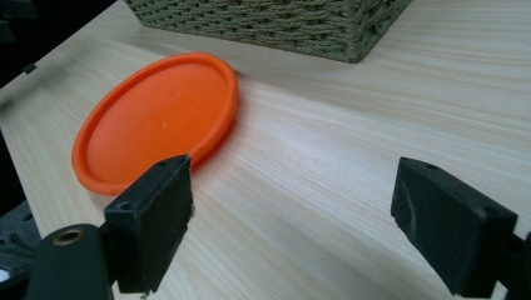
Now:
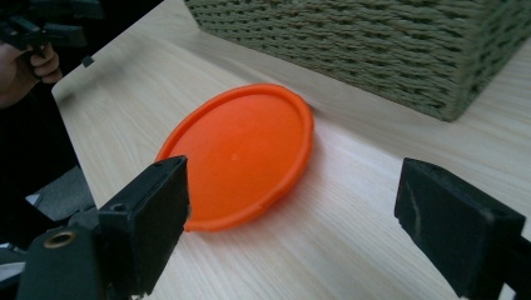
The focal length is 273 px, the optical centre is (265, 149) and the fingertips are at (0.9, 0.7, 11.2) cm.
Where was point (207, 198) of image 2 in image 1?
[134, 163]
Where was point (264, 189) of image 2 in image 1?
[190, 148]
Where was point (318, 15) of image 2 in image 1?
out of view
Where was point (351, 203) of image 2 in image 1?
[268, 144]
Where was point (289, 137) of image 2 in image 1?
[213, 97]
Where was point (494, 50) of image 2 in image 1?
out of view
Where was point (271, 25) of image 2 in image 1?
[197, 2]
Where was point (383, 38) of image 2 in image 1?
out of view
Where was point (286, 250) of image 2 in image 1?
[211, 200]
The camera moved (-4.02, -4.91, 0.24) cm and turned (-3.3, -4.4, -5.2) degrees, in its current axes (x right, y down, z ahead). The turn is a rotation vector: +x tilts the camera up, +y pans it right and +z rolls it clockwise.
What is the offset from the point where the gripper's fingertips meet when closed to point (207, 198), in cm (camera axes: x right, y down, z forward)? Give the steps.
Same point in image 1: (134, 163)
Lens distortion: small
Corrected for the turn = (134, 163) rotated by (3.3, 4.4, 5.2) degrees = (159, 136)
Parallax in y = 136 - 198 = -62 px
Pixels from centre = 136 - 149 = -13 px
Depth = (focal length · move down - pixels from centre · move ahead) / parallax = (273 · (-4.91) - (-13) · 0.24) / (-62) = (-1340.43 - (-3.12)) / (-62) = -1337.31 / (-62) = 21.6 cm
Right of the camera = (x - centre x) · depth / focal length = (207 - 265) · 21.6 / 273 = -4.6 cm
Down from the camera = (y - centre y) · depth / focal length = (198 - 149) · 21.6 / 273 = 3.9 cm
Offset = (right, down, depth) - fingertips = (-4.6, 3.9, 21.6) - (0.9, 0.7, 11.2) = (-5.5, 3.2, 10.4) cm
Between the fingers? no
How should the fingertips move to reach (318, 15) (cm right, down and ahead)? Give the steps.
Same point in image 1: out of view, so can't triangulate
Depth ≈ 21.3 cm
Right of the camera ≈ 4.2 cm
Down from the camera ≈ -10.6 cm
Offset = (right, down, depth) - fingertips = (4.2, -10.6, 21.3) - (0.9, 0.7, 11.2) = (3.3, -11.3, 10.1) cm
Between the fingers? no
